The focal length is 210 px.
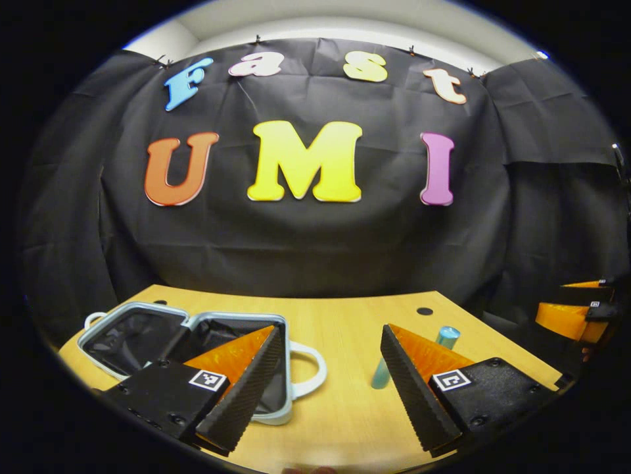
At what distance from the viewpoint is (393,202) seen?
620 millimetres

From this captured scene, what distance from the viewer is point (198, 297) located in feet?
1.961

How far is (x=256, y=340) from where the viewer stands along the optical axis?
0.387ft

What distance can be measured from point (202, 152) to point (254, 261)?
0.461 m

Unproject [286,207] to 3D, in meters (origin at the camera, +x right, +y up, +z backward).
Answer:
(-0.086, 0.099, -0.620)

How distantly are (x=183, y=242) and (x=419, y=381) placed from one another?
0.753m

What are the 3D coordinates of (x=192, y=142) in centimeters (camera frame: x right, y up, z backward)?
(-44.6, 37.7, -58.4)

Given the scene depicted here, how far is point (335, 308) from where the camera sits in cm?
58.0

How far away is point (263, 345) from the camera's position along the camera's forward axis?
110 millimetres

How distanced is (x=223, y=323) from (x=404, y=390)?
439mm

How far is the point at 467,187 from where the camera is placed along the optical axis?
628 mm

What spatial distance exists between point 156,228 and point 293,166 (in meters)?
0.554

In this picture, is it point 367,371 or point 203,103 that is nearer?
point 367,371

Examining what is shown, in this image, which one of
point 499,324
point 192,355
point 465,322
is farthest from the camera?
point 499,324

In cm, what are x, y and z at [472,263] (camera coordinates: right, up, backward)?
(61.1, -11.4, -65.0)

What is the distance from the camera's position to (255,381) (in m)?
0.080

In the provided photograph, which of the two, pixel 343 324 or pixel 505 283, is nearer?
pixel 343 324

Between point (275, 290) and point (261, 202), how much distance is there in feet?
1.060

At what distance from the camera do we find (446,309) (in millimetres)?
525

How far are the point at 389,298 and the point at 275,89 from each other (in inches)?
36.43

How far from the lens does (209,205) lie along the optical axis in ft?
2.018

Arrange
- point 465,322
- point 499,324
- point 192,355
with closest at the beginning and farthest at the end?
point 192,355 → point 465,322 → point 499,324

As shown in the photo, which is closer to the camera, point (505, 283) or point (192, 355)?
point (192, 355)
